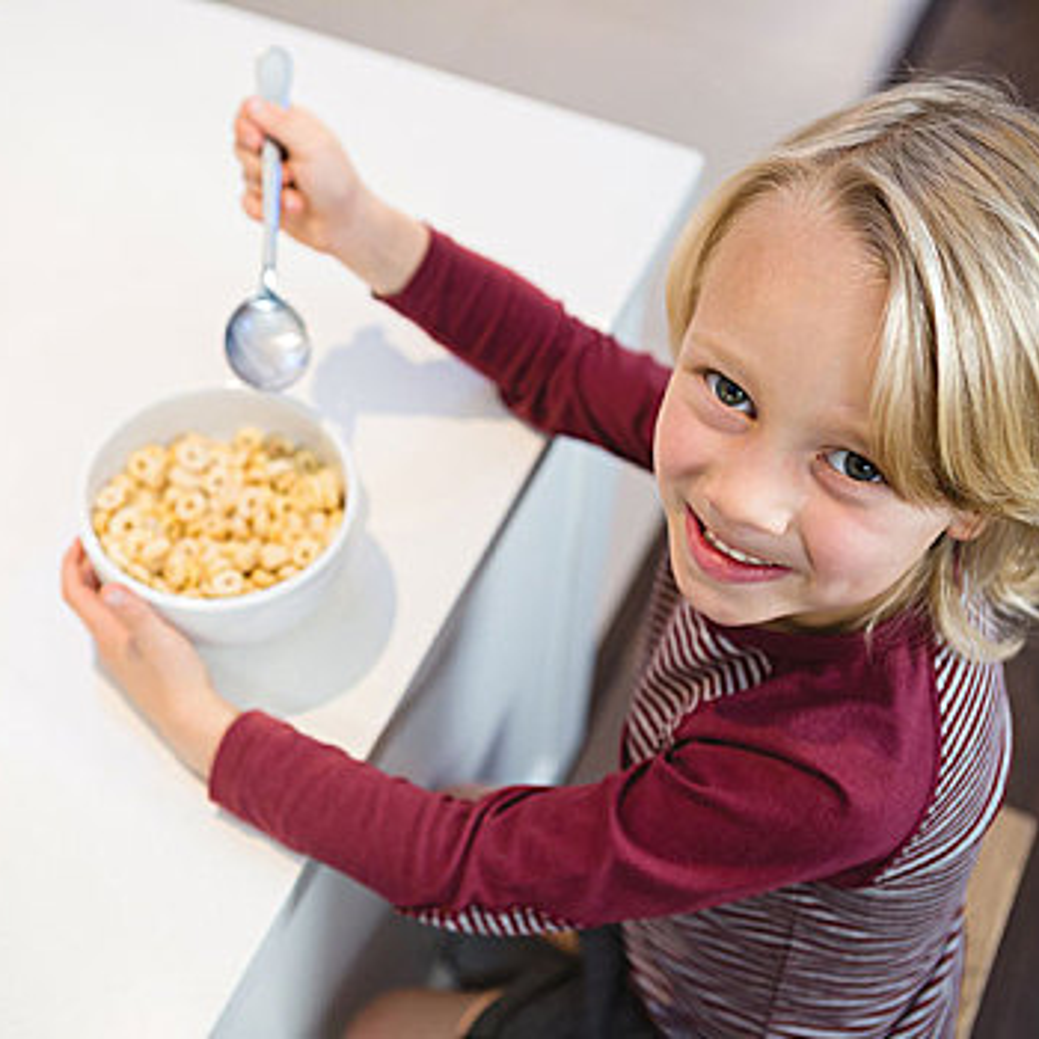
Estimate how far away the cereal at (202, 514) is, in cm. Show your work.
Opposite edges: (90, 524), (345, 508)
True size ~ 15.1 cm
Apparent size = sqrt((345 - 90)**2 + (524 - 508)**2) = 256 px
Focal length ~ 1330 px
Distance = focal length * true size / apparent size = 1330 * 15.1 / 256 = 78.4 cm
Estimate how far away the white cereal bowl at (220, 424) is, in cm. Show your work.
Opposite edges: (81, 515), (363, 515)
True size ~ 16.4 cm
Apparent size = 363 - 81 = 282 px
Distance = focal length * true size / apparent size = 1330 * 16.4 / 282 = 77.3 cm
